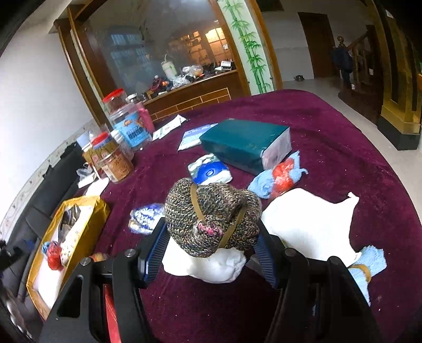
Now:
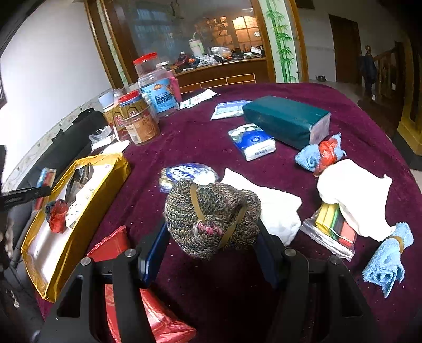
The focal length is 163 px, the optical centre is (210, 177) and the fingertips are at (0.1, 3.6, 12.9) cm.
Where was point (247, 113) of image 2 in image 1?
[204, 144]
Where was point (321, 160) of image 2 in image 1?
[274, 187]
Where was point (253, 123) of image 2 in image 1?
[211, 153]
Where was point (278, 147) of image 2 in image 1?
[235, 175]
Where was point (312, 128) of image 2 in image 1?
[264, 153]
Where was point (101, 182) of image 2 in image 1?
[84, 225]
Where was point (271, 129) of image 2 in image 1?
[227, 157]
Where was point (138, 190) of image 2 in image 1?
[116, 230]
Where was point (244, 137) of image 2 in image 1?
[199, 171]
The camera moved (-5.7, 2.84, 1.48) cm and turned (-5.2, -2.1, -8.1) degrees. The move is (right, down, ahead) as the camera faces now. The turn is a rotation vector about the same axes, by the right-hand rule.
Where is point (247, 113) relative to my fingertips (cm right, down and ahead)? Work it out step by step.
Match in image 1: (204, 144)
Lens distortion: too large to triangulate
Depth by eye: about 27.8 cm
Right of the camera: about 6.8 cm
Down from the camera: about -11.8 cm
From the fingertips = (right, down, depth) - fingertips = (6.8, -11.8, 27.8) - (0.1, 3.6, 12.9) = (6.7, -15.4, 14.9) cm
Between the fingers? no
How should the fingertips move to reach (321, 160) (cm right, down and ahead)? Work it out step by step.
Match in image 1: (274, 187)
Lens distortion: too large to triangulate
Depth by eye: about 17.1 cm
Right of the camera: about 14.1 cm
Down from the camera: about -2.1 cm
From the fingertips = (right, down, depth) - fingertips = (14.1, -2.1, 17.1) - (0.1, 3.6, 12.9) = (14.0, -5.7, 4.2) cm
Between the fingers? no
